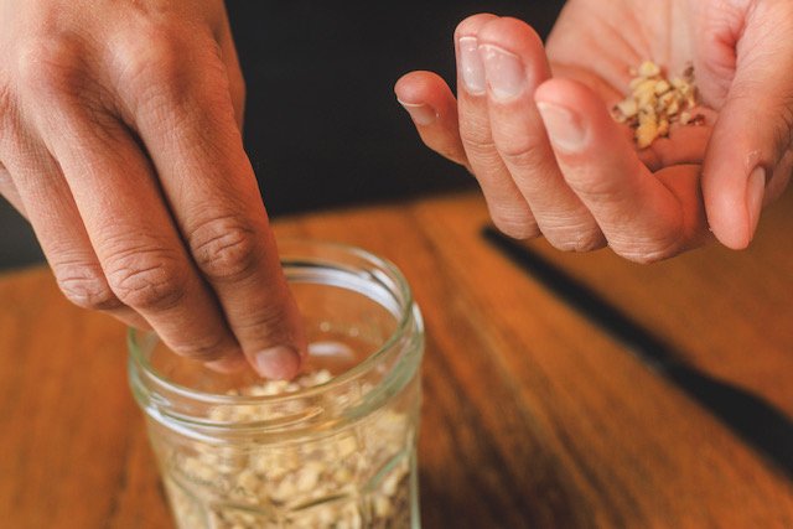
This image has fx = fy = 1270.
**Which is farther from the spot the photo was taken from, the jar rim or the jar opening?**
The jar opening.

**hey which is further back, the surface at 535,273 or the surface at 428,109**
The surface at 535,273.

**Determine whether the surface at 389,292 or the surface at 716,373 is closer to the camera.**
The surface at 389,292.

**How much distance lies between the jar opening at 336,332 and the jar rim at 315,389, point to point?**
About 6.1 cm.

